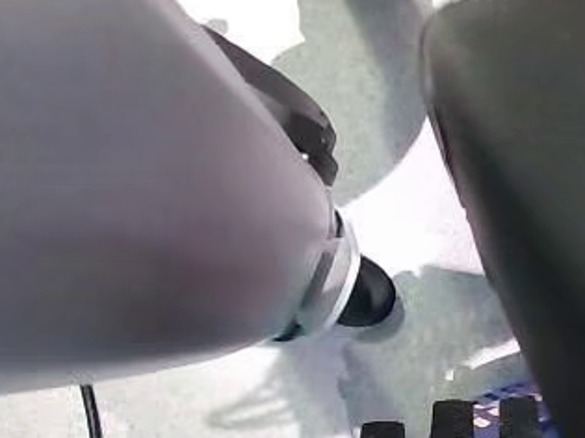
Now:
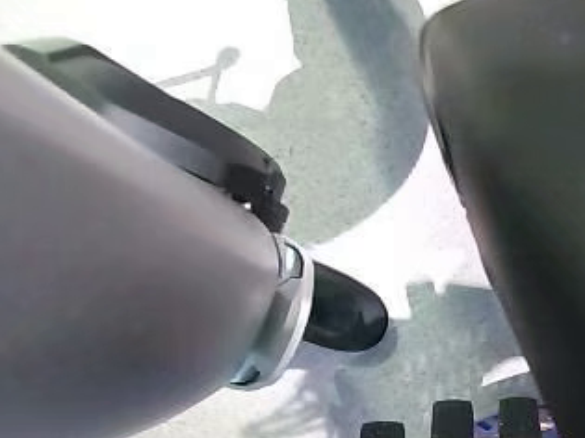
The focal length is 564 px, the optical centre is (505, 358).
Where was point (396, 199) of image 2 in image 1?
[403, 174]
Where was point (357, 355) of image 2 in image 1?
[364, 329]
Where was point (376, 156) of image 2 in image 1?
[383, 131]
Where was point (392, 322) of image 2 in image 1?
[399, 296]
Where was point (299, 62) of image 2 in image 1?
[306, 35]
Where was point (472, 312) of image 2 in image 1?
[477, 290]
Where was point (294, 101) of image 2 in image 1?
[301, 74]
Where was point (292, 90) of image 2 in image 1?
[300, 63]
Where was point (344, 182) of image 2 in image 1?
[352, 157]
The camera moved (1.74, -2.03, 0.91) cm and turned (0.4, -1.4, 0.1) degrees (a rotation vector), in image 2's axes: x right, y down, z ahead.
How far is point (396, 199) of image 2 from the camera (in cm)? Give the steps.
Match in image 1: (403, 174)
Lens distortion: small
Without the rotation = (403, 174) rotated by (-0.4, 1.4, -0.1) degrees = (417, 179)
Disparity in x = 417 − 396 = 21 px
Pixels from centre = 417 − 505 = -88 px
Depth = (focal length × move right − pixels from centre × move ahead) ÷ disparity = (564 × 1.74 − (-88) × 0.91) ÷ 21 = (981.36 − (-80.08)) ÷ 21 = 1061.44 ÷ 21 = 50.5 cm
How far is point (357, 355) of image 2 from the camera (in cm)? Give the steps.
Match in image 1: (364, 329)
Lens distortion: small
Without the rotation = (364, 329) rotated by (-0.4, 1.4, -0.1) degrees = (379, 333)
Disparity in x = 379 − 357 = 22 px
Pixels from centre = 379 − 505 = -126 px
Depth = (focal length × move right − pixels from centre × move ahead) ÷ disparity = (564 × 1.74 − (-126) × 0.91) ÷ 22 = (981.36 − (-114.66)) ÷ 22 = 1096.02 ÷ 22 = 49.8 cm
